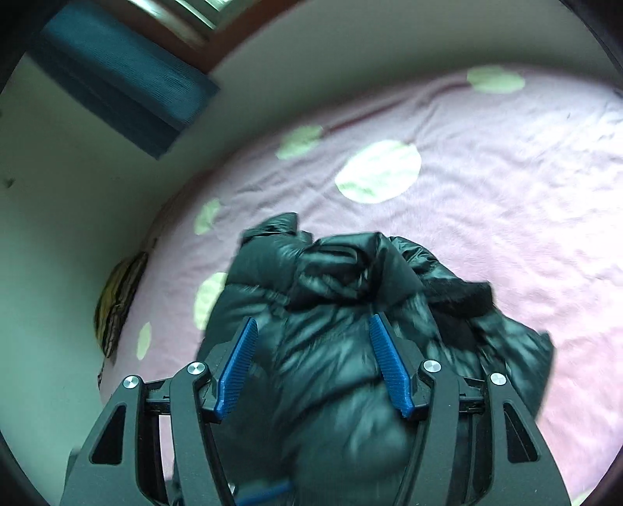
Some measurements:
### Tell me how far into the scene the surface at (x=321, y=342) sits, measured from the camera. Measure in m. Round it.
0.12 m.

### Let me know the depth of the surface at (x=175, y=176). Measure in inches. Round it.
29 in.

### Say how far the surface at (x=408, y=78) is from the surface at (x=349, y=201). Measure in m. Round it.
0.30 m.

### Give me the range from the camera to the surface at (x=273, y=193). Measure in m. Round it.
0.36 m.

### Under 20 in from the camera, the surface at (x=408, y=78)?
Yes.

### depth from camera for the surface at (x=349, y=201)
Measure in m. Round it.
0.26 m.

